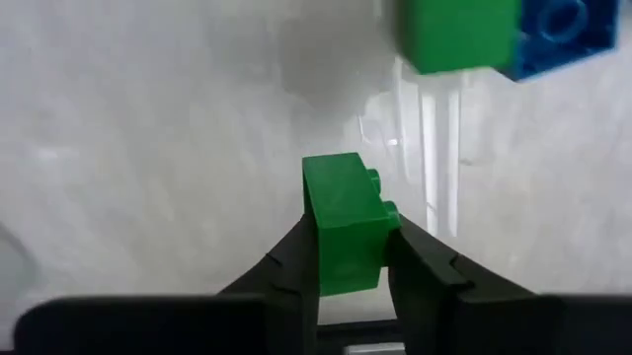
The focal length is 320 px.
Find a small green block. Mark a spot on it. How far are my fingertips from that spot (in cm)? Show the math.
Where the fingertips would meet: pixel (346, 232), depth ~ 10.9 cm
Small green block: pixel (356, 220), depth ~ 8.5 cm
Ahead = object depth - fingertip depth = 8.5 - 10.9 = -2.4 cm
Right of the fingertips ~ 0.0 cm
Down from the fingertips ~ -0.7 cm
Straight-line distance = sqrt(ahead**2 + right**2 + down**2) = sqrt((-2.4)**2 + 0.0**2 + (-0.7)**2) = 2.5 cm
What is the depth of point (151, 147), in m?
0.160
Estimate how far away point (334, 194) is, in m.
0.095
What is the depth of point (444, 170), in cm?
16.2
